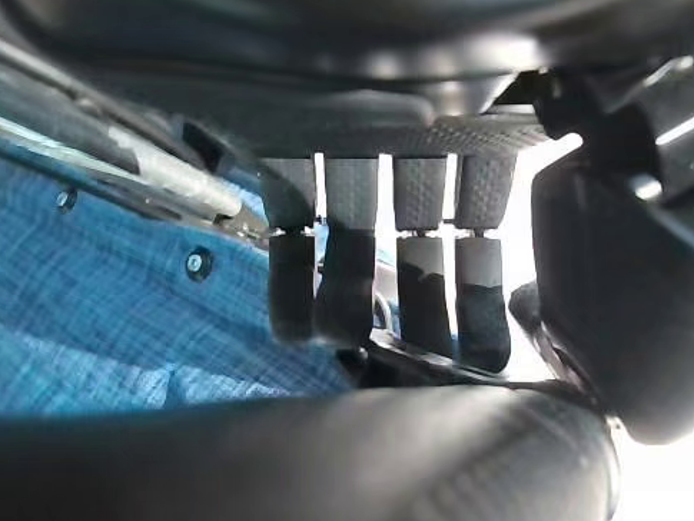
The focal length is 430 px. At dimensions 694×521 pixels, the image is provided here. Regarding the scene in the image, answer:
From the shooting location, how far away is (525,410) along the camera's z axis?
70 millimetres

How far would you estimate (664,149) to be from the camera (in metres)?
0.058

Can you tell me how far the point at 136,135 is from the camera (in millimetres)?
174

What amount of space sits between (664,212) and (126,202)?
22.1 cm

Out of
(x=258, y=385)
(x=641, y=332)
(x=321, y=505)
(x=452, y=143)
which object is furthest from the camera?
(x=258, y=385)

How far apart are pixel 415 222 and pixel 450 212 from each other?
0.011 meters

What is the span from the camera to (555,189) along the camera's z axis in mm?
73

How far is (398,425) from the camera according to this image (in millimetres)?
57

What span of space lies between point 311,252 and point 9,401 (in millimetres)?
205

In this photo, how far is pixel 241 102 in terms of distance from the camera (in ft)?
0.241

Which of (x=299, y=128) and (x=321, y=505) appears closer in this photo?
(x=321, y=505)

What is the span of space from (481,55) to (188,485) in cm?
6.2

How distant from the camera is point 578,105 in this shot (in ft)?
0.222

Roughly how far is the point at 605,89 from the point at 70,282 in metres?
0.263

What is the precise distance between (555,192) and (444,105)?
0.97 inches

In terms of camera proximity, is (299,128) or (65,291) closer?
(299,128)

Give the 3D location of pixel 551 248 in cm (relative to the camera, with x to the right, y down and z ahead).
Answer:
(3.9, -0.2, 7.8)

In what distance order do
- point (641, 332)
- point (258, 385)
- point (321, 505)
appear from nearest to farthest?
1. point (321, 505)
2. point (641, 332)
3. point (258, 385)

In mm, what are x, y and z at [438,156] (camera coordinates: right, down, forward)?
(24, -27, 112)

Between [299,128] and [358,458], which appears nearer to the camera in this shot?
[358,458]

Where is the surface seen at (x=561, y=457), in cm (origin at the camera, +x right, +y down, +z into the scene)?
(3.4, 3.2, 6.4)

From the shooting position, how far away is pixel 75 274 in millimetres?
246

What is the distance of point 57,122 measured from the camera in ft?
0.548
